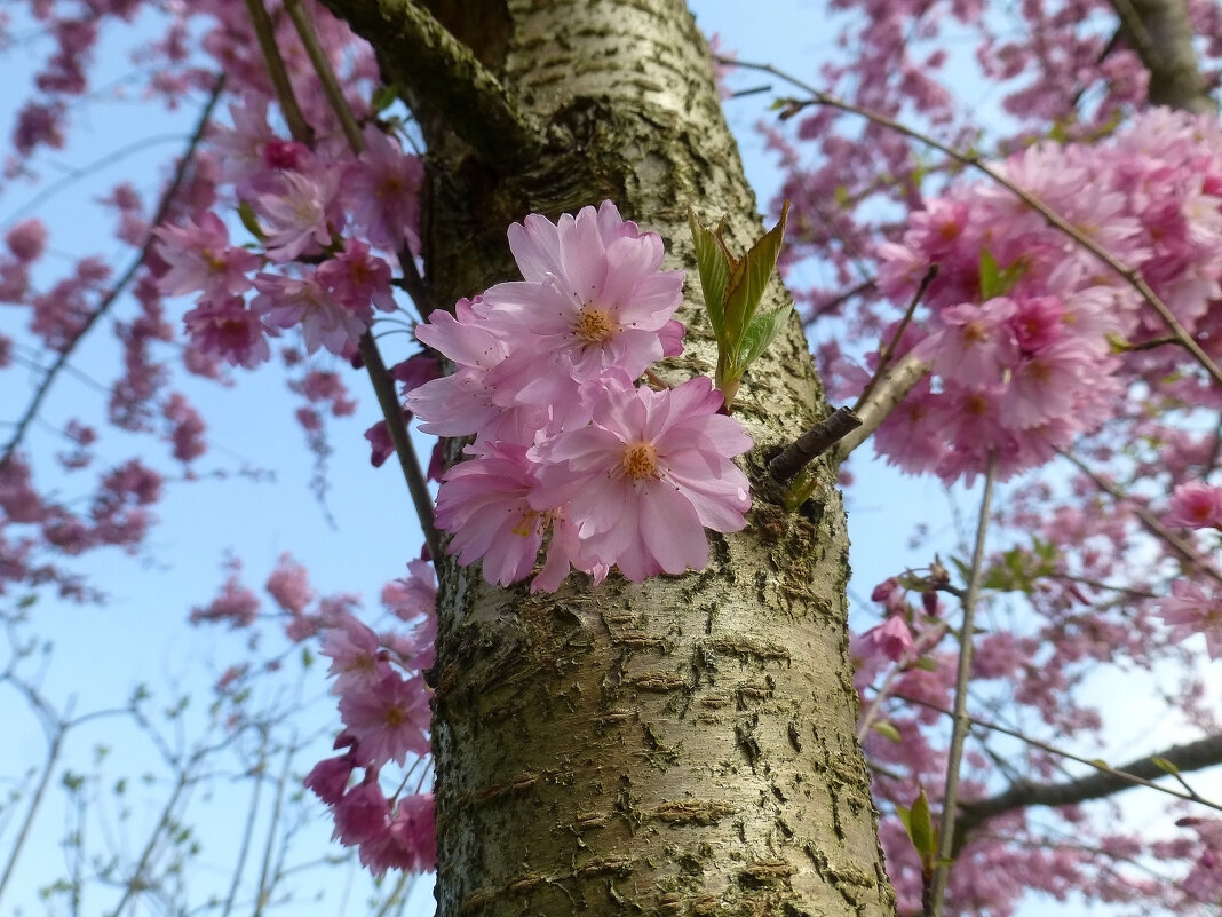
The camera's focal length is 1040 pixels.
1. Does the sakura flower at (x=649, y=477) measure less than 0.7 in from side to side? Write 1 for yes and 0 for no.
0
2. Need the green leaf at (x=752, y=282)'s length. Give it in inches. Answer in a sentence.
The span of the green leaf at (x=752, y=282) along its longest direction is 1 in.
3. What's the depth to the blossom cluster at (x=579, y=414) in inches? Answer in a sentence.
From the viewpoint of this photo, the blossom cluster at (x=579, y=414) is 7 in away.
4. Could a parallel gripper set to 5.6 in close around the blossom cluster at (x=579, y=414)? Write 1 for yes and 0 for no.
1
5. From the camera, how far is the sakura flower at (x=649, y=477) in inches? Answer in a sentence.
The z-distance from the camera to the sakura flower at (x=649, y=477) is 7 in.
